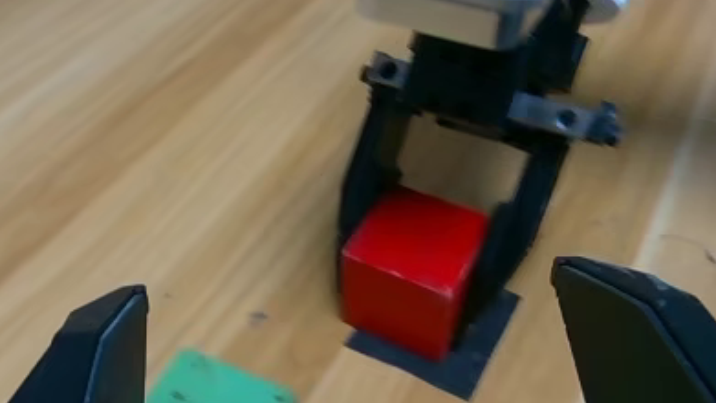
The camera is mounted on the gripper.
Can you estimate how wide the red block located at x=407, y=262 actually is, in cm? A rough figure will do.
4 cm

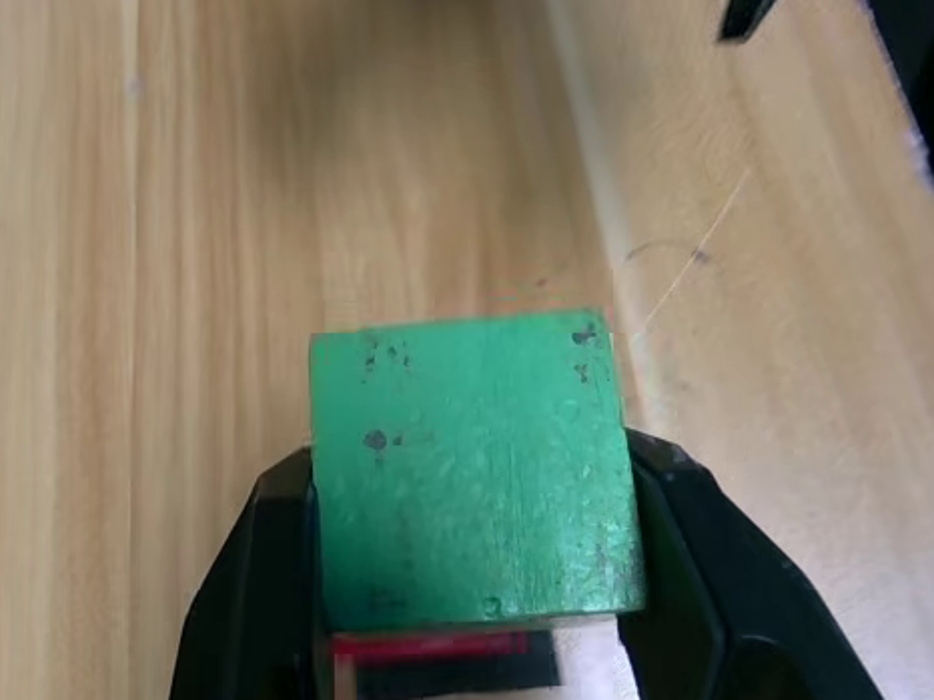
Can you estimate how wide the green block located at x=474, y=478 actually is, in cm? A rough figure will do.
4 cm

